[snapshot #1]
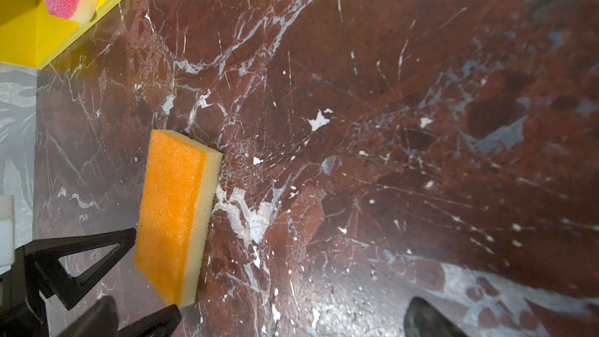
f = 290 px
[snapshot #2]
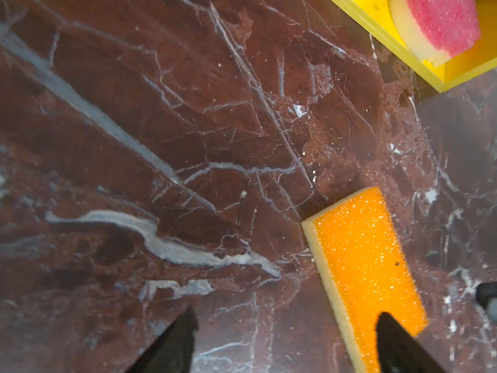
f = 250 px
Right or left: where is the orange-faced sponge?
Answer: right
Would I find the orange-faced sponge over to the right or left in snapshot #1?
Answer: left
